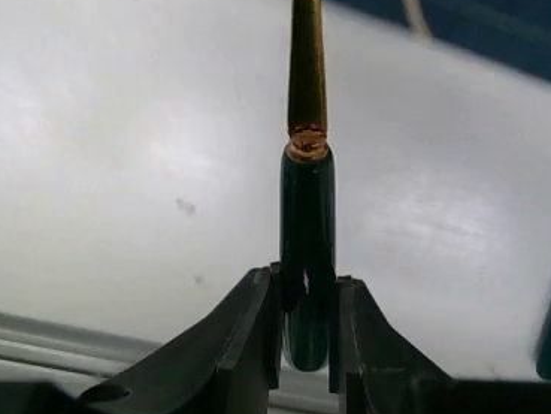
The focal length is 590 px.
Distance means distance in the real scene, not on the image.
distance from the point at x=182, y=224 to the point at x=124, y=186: 3 cm.
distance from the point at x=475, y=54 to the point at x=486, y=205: 7 cm.
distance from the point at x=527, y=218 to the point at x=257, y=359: 23 cm.
